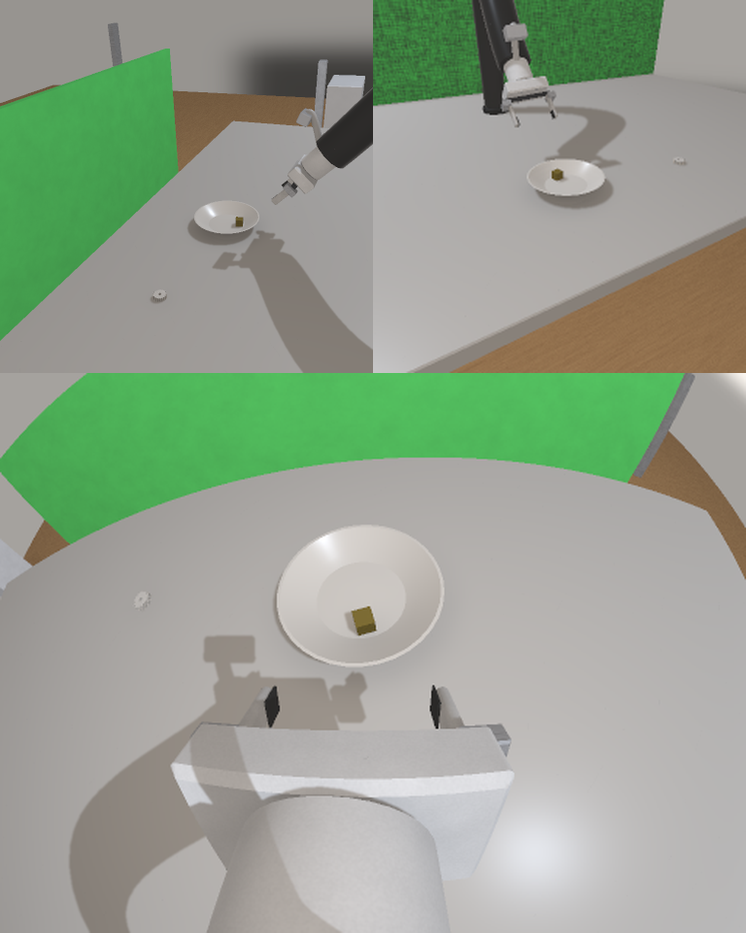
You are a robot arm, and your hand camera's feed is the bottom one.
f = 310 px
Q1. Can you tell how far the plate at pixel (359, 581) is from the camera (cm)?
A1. roughly 29.7 centimeters

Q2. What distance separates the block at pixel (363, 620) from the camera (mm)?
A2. roughly 263 millimeters

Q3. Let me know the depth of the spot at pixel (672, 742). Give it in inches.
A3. roughly 8.4 inches

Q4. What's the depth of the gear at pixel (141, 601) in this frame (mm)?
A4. roughly 310 millimeters

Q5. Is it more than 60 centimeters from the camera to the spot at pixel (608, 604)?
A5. no

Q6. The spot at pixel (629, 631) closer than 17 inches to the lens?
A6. yes

